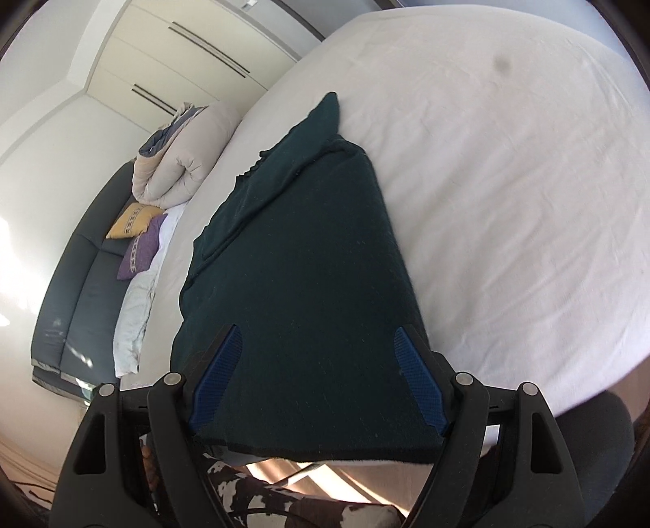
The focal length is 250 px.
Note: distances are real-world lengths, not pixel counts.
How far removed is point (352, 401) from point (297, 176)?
0.341m

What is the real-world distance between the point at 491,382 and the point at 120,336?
1.695 m

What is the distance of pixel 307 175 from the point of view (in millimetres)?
368

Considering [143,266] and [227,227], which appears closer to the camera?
[227,227]

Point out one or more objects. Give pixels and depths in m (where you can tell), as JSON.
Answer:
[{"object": "dark green knitted sweater", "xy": [300, 260]}, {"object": "white bed sheet", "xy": [508, 194], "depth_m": 0.143}]

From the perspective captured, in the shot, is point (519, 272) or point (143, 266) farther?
point (143, 266)

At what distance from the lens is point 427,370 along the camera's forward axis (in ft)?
0.265

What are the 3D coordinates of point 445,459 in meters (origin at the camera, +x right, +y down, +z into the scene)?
(0.031, 0.048, 0.043)

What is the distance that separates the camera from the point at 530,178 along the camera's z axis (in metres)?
0.130

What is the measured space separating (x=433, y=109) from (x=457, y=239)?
177 millimetres

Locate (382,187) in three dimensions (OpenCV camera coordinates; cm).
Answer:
(6.1, -8.1, 24.7)

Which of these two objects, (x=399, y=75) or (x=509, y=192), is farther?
(x=399, y=75)

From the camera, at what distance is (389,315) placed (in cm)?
18.0

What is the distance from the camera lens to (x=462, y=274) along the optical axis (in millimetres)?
153

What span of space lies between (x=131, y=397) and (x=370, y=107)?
16.26 inches

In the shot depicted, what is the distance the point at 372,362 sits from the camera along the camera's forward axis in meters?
0.173

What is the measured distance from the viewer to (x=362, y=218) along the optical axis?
9.47 inches

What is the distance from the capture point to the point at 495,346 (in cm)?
11.9
